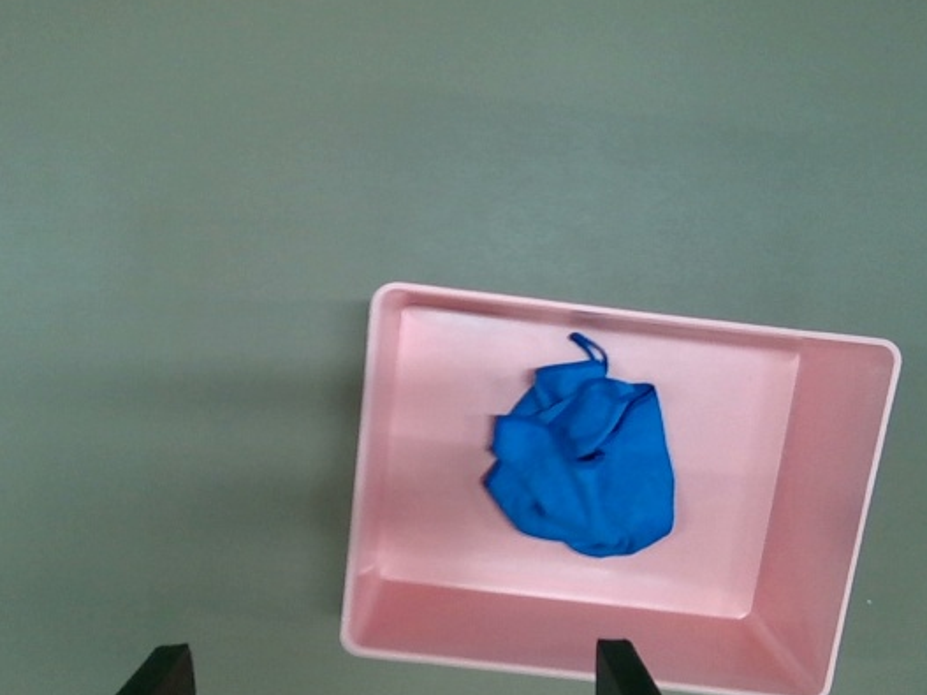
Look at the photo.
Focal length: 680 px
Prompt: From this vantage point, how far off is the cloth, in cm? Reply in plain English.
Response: Somewhere near 47.2 cm.

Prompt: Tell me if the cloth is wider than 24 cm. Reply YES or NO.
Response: NO

